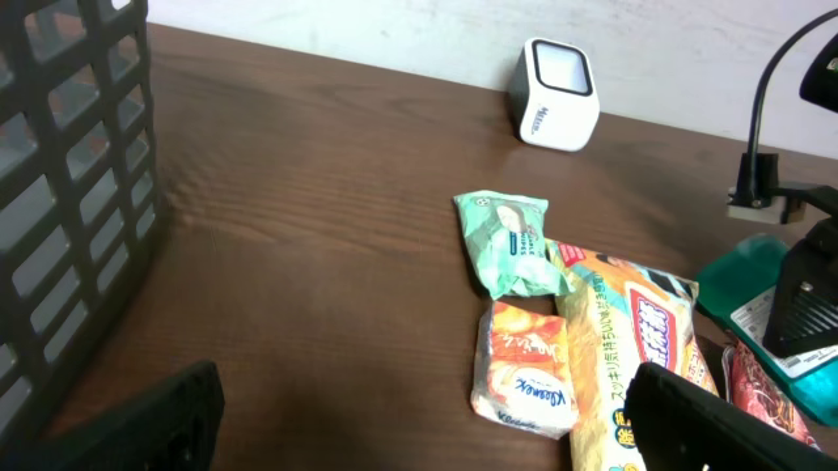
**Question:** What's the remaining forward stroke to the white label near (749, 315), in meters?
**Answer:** About 0.191m.

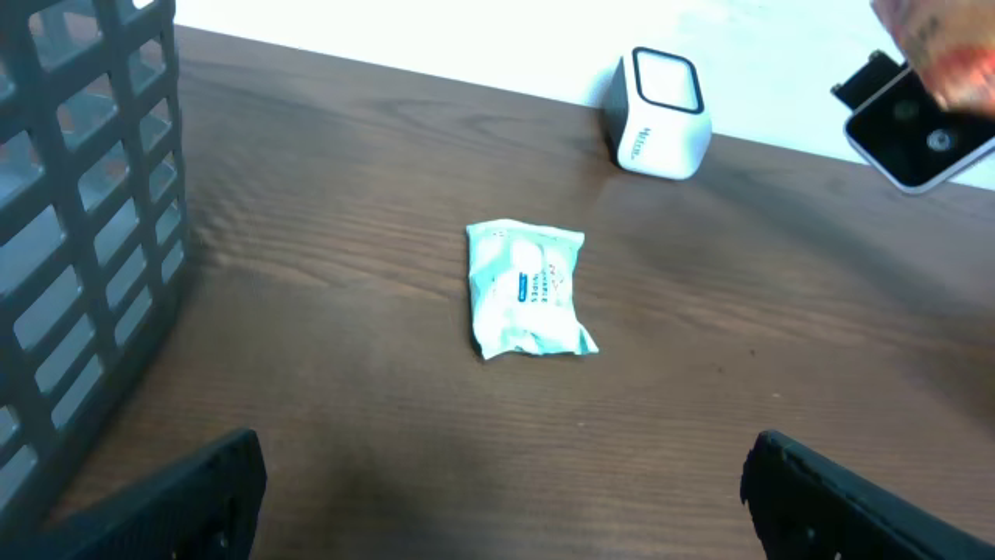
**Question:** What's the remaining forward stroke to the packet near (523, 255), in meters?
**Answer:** About 0.221m.

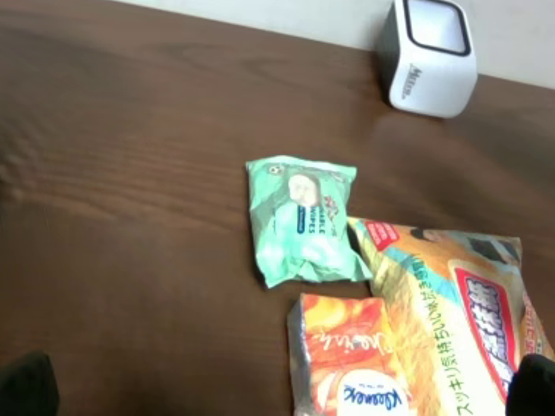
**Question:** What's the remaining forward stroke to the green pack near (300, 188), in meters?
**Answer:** About 0.223m.

